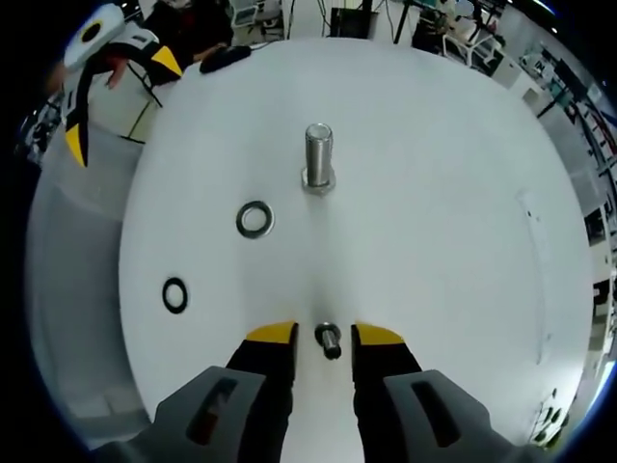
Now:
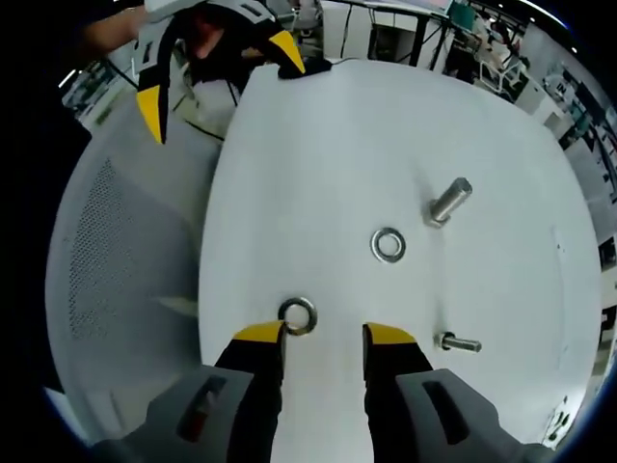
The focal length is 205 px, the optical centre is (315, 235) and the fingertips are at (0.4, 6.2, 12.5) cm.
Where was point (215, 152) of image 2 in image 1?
[137, 156]
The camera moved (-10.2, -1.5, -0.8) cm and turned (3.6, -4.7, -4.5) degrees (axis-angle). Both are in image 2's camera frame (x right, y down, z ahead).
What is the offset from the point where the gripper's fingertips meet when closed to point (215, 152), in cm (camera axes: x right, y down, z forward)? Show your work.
Match in image 1: (137, 156)
Lens distortion: too large to triangulate
Depth ≈ 25.2 cm
Right of the camera ≈ -14.4 cm
Down from the camera ≈ -11.9 cm
Offset = (right, down, depth) - fingertips = (-14.4, -11.9, 25.2) - (0.4, 6.2, 12.5) = (-14.8, -18.1, 12.7) cm
Between the fingers? no
